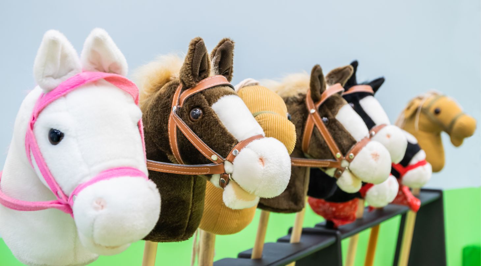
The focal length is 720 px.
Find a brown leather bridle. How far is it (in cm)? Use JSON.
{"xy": [195, 138], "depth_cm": 117.1}
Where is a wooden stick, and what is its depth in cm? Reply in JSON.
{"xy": [261, 235], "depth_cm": 159.8}
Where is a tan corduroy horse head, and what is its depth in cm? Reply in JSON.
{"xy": [271, 128], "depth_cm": 128.1}
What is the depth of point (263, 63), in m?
2.028
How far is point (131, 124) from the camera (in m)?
1.030
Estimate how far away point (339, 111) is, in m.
1.549
